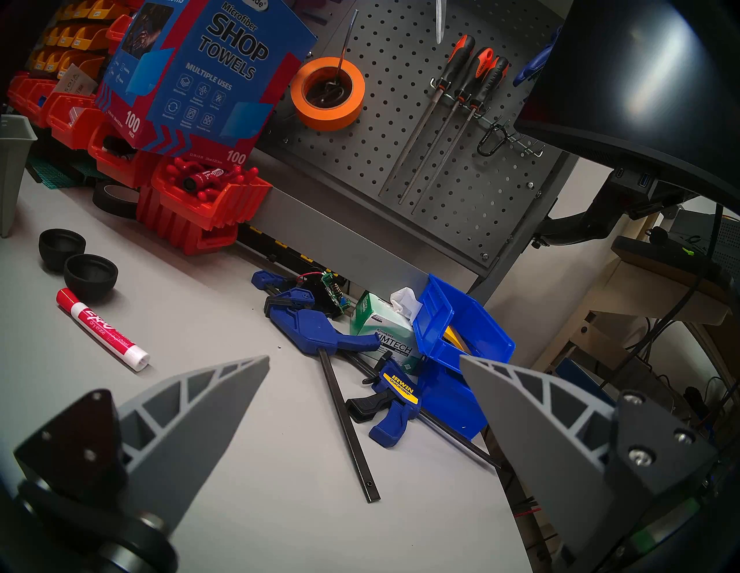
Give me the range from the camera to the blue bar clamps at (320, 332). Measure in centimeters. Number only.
38.7
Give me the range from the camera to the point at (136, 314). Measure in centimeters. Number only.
27.4
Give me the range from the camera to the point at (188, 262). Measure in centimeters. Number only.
42.4
